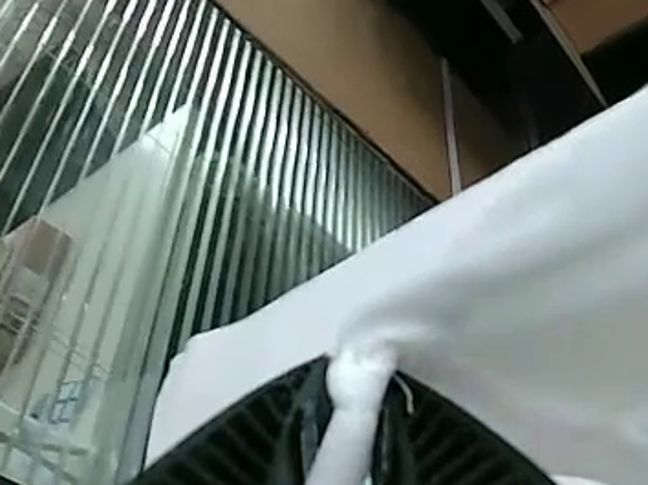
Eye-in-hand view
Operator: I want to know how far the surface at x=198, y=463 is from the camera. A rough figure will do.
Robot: 10 cm
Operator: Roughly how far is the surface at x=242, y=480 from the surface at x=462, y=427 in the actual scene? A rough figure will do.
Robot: 3 cm
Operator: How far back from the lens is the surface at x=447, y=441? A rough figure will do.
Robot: 11 cm
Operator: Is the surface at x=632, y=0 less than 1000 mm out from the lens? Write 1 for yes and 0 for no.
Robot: 0
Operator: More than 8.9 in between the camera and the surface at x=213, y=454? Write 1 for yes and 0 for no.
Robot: 0
